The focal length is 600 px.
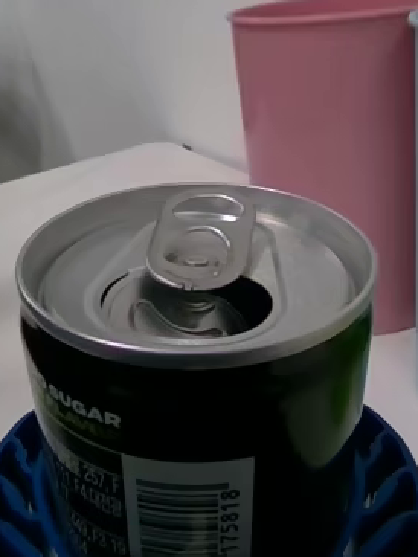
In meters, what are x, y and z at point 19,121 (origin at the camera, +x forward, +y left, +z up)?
(1.810, 0.590, 0.488)

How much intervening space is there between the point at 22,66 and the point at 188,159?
954 millimetres

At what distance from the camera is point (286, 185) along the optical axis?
1.319 ft

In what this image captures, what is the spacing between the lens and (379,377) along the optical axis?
39.7 cm

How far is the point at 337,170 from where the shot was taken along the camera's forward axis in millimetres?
374

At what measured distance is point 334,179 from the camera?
378mm

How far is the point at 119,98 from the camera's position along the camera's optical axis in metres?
1.048

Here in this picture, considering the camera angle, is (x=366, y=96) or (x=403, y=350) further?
(x=403, y=350)

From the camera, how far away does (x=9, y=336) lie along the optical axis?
485 mm

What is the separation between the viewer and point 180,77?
82.6 centimetres

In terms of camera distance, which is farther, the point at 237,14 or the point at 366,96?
the point at 237,14

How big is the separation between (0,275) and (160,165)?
321 millimetres

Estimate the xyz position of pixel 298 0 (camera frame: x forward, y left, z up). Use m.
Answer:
(0.456, -0.071, 0.221)

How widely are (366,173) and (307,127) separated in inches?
1.83

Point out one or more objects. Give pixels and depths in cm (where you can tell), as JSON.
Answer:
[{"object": "pink bin", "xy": [333, 144], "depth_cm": 36.6}, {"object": "can", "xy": [194, 388]}]

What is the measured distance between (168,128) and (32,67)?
737 mm

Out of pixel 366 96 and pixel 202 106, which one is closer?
pixel 366 96

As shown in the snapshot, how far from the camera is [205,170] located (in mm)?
788
